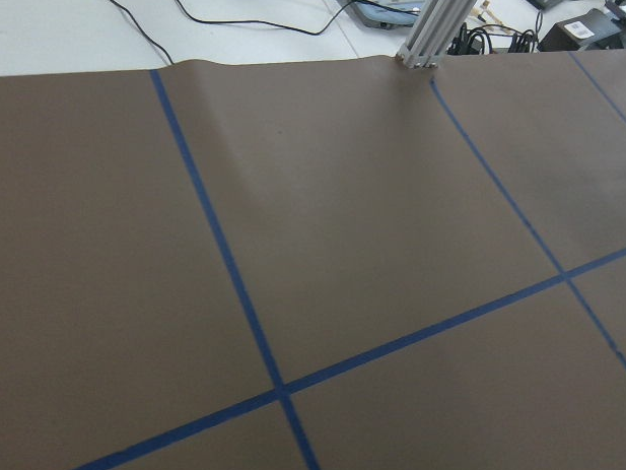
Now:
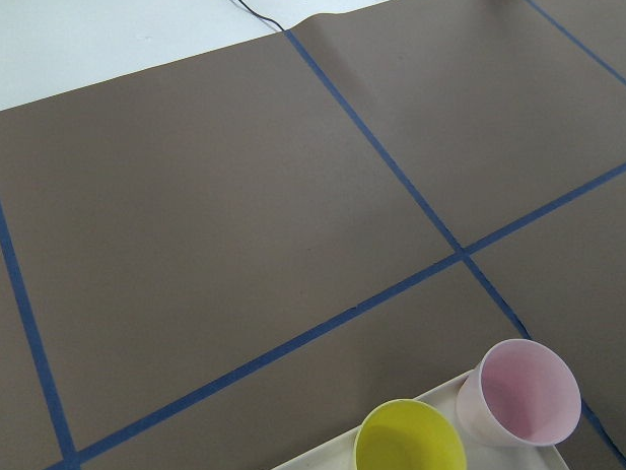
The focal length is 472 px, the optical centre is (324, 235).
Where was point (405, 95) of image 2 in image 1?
[272, 178]
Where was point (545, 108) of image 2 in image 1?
[423, 221]
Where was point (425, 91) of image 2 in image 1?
[297, 177]
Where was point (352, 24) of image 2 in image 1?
[237, 80]
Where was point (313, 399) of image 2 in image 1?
out of view
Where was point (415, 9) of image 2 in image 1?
[314, 79]
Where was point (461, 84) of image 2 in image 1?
[339, 177]
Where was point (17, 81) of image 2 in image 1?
out of view
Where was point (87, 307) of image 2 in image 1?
out of view
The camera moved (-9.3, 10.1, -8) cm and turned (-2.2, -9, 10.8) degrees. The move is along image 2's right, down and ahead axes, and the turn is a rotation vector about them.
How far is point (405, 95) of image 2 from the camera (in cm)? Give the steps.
Match in image 1: (272, 178)
Lens distortion: small
Corrected for the turn = (272, 178) rotated by (2.2, 9, -10.8) degrees = (334, 164)
Disparity in x = 334 - 405 = -71 px
Pixels from centre = 334 - 324 = 10 px
Depth = (focal length * move right - pixels from centre * move ahead) / disparity = (472 * (-9.3) - 10 * (-8)) / (-71) = (-4389.6 - (-80)) / (-71) = -4309.6 / (-71) = 60.7 cm
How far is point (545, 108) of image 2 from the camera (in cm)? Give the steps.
Match in image 1: (423, 221)
Lens distortion: small
Corrected for the turn = (423, 221) rotated by (2.2, 9, -10.8) degrees = (497, 175)
Disparity in y = 175 - 108 = 67 px
Pixels from centre = 175 - 235 = -60 px
Depth = (focal length * move down - pixels from centre * move ahead) / disparity = (472 * 10.1 - (-60) * (-8)) / 67 = (4767.2 - 480) / 67 = 4287.2 / 67 = 64.0 cm
